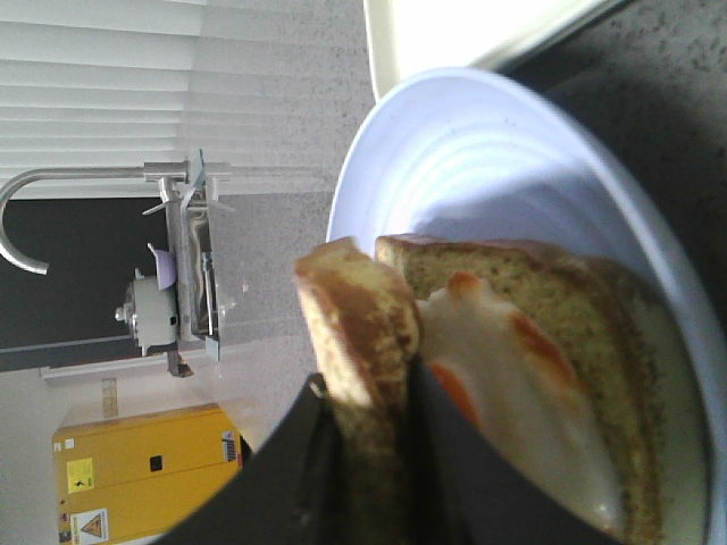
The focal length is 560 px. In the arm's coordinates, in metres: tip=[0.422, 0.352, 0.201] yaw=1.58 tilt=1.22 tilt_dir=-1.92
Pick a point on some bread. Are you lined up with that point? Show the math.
Bread: at (574, 295)
Spot straight below the gripper: (542, 390)
Error right in the image: about 0.003 m
Error up in the image: about 0.022 m
Image right, in the arm's axes = (cos(yaw), sin(yaw)) = (cos(1.58), sin(1.58)) = (-0.009, 1.000)
Image up, in the arm's axes = (-sin(yaw), cos(yaw)) = (-1.000, -0.009)
Move = error right * image right + error up * image up = 0.003 * (-0.009, 1.000) + 0.022 * (-1.000, -0.009) = (-0.022, 0.003) m
Target = tip + move = (0.422, 0.352) + (-0.022, 0.003) = (0.400, 0.355) m
Distance to move = sqrt((-0.022)^2 + 0.003^2) = 0.022 m
Lined up (within 0.02 m)? 0.022 >= 0.02, so no
